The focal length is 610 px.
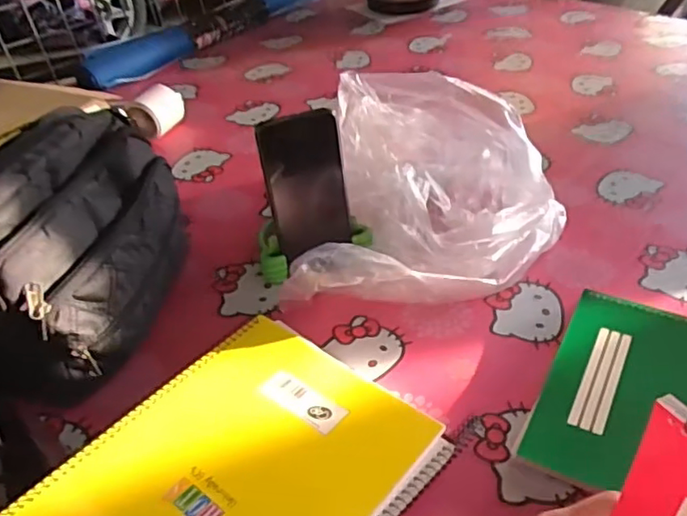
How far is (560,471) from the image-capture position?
433 millimetres

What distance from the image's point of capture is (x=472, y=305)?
1.912 feet

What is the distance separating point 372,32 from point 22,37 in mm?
716

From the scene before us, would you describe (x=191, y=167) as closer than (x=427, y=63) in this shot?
Yes

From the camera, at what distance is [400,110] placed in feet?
2.478

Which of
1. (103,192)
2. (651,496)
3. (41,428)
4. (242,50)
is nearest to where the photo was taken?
(651,496)

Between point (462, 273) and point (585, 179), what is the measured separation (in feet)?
0.905

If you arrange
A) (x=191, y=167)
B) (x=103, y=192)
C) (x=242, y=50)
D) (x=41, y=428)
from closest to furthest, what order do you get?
(x=103, y=192)
(x=41, y=428)
(x=191, y=167)
(x=242, y=50)

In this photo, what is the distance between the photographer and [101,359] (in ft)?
1.675

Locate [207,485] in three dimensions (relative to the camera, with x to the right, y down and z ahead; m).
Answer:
(-0.093, 0.157, 0.419)

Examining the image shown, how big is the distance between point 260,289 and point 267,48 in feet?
2.211

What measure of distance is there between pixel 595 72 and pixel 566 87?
0.314 feet

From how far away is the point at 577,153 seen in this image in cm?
78.6

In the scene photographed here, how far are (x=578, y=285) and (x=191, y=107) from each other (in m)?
0.656

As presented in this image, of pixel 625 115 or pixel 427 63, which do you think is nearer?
pixel 625 115

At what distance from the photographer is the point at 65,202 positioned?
0.519 meters

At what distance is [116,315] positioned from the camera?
0.517 metres

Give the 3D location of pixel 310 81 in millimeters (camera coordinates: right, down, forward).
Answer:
(-52, -292, 1031)

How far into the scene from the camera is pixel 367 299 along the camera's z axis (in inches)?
23.64

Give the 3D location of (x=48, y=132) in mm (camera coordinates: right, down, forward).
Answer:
(-251, -107, 547)

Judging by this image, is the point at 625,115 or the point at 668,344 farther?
the point at 625,115

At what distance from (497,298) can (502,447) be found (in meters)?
0.171

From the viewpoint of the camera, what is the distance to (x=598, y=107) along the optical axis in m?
0.874
